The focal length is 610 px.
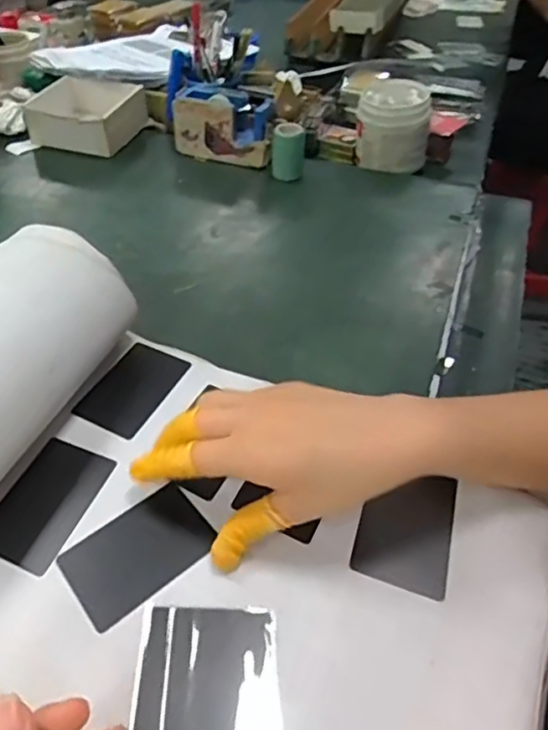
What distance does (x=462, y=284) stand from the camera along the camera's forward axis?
25.11 inches

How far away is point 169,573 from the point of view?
369 millimetres

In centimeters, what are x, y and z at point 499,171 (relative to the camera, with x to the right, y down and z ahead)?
(51.6, -44.8, 139.4)

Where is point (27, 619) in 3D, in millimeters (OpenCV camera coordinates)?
(-136, 138, 341)

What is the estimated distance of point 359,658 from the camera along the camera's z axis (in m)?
0.341

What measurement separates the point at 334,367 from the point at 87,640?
0.994 ft

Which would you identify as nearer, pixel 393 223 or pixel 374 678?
pixel 374 678

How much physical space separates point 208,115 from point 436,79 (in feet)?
1.324

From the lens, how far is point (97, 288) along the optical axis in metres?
0.442

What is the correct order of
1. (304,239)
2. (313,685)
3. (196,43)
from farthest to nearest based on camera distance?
(196,43)
(304,239)
(313,685)

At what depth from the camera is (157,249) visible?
66.5 centimetres

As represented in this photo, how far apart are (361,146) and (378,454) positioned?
22.78 inches

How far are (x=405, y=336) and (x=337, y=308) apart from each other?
70 mm

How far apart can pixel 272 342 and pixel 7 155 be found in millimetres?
525

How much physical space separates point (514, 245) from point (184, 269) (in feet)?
1.199

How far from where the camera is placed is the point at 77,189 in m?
0.751

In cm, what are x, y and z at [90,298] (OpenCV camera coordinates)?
(-13.6, -5.0, 43.7)

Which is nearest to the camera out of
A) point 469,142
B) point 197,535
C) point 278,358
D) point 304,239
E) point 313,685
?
point 313,685

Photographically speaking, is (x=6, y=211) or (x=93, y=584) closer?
(x=93, y=584)

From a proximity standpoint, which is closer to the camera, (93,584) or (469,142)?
(93,584)

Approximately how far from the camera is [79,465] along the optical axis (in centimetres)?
41.1

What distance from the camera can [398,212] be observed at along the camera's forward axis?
0.710 m

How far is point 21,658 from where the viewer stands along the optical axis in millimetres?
326
